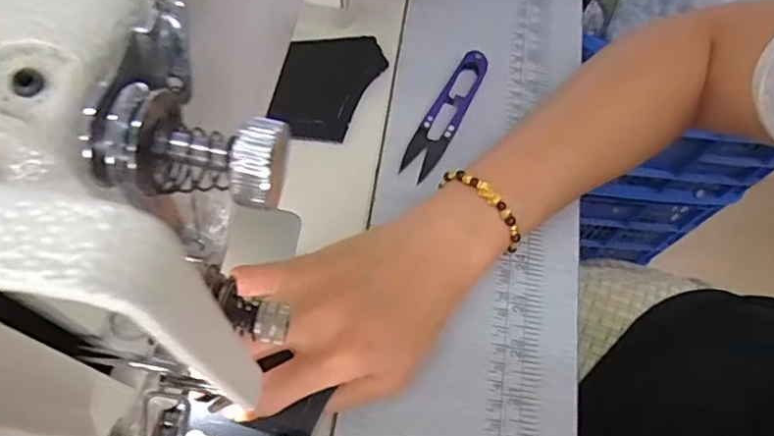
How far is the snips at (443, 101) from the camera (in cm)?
36.2
